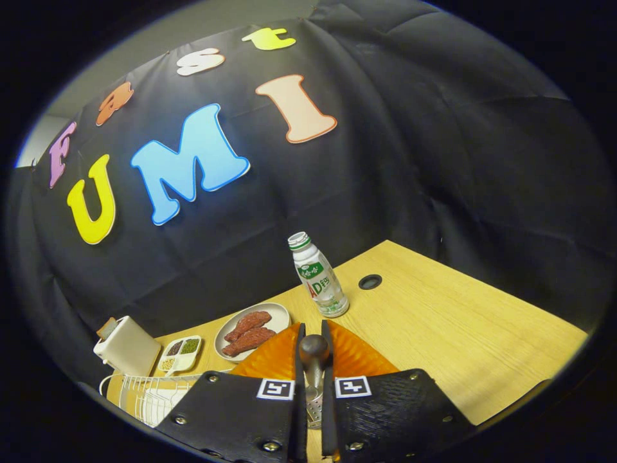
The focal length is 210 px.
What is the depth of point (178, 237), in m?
0.553
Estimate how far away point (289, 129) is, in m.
0.540
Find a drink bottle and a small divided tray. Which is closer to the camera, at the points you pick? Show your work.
Drink bottle: at (319, 276), depth ≈ 35.3 cm
Small divided tray: at (180, 354), depth ≈ 39.8 cm
Compare the depths: 35.3 < 39.8
Closer: drink bottle
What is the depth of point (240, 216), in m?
0.577
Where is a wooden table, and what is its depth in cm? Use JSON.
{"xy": [463, 334], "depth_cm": 21.2}
